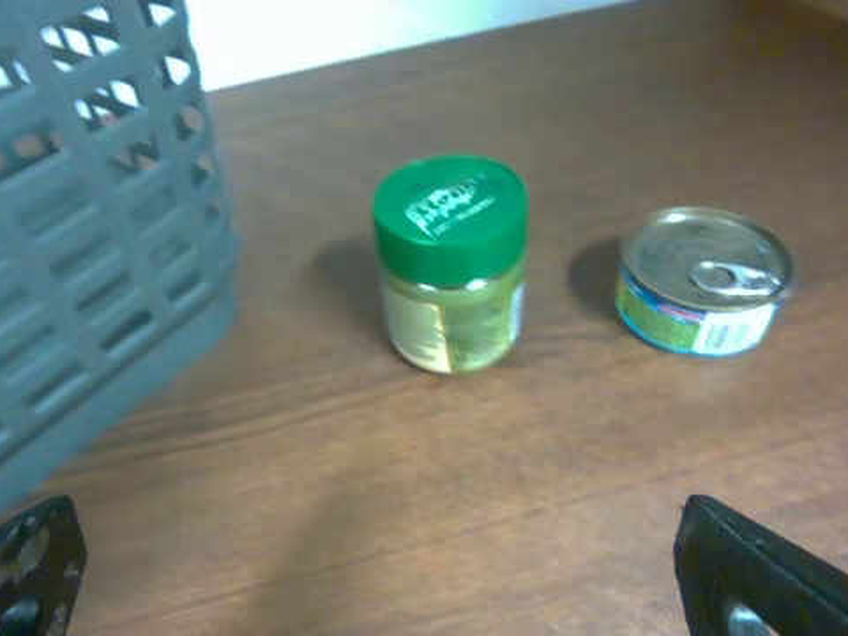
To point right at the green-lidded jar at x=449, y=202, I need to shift 2.7 centimeters to the right and 1.4 centimeters up.
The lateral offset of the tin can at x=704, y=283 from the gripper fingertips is 14.7 centimeters to the right.
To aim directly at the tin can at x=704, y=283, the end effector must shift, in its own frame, down.
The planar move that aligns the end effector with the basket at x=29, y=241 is 13.2 centimeters to the left and 0.9 centimeters up.
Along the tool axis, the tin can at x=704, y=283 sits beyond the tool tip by 17.5 centimeters.
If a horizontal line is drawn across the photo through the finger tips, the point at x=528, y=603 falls below it.
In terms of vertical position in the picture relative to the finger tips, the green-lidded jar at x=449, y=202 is further up.
